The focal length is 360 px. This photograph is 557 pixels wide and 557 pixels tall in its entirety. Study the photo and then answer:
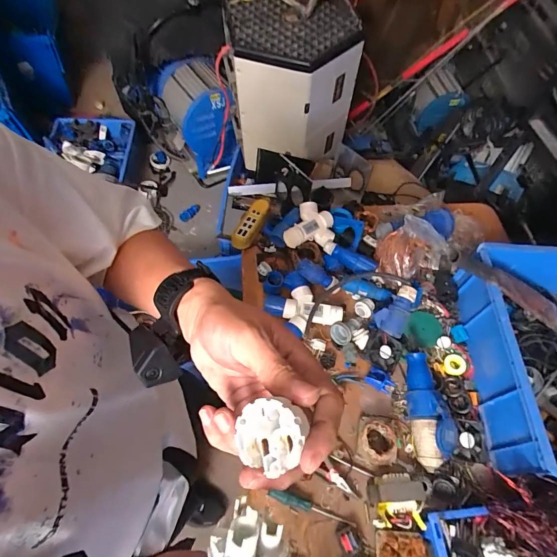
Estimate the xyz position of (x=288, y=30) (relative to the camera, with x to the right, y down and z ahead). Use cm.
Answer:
(3.5, -83.8, 122.3)

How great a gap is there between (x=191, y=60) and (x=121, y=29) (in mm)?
333

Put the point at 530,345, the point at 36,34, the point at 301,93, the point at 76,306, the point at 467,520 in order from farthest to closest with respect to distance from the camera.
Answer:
1. the point at 36,34
2. the point at 301,93
3. the point at 530,345
4. the point at 467,520
5. the point at 76,306

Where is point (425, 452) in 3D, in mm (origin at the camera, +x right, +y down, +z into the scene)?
(296, 350, 729)

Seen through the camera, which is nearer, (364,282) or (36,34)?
(364,282)

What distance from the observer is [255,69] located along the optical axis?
1240 millimetres

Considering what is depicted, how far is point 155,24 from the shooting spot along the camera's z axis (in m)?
1.429

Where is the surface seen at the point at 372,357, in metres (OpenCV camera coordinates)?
(0.221, 0.187, 0.851)

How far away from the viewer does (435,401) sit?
0.752 m

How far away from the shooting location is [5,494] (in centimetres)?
23.2

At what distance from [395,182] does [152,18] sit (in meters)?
1.167

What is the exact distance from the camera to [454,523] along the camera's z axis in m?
0.633

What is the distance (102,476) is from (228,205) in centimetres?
125.5

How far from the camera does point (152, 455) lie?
44.8 cm

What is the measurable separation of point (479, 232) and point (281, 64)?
2.693 feet

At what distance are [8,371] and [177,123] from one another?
1814 mm

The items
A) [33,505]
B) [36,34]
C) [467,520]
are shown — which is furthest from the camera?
[36,34]

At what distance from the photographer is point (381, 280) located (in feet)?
3.179

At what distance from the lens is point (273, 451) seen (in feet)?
0.619

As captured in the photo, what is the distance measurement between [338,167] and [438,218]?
0.612 metres

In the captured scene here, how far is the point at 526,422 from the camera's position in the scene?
67.6 centimetres

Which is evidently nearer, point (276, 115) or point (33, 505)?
point (33, 505)

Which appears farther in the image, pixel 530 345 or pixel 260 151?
pixel 260 151
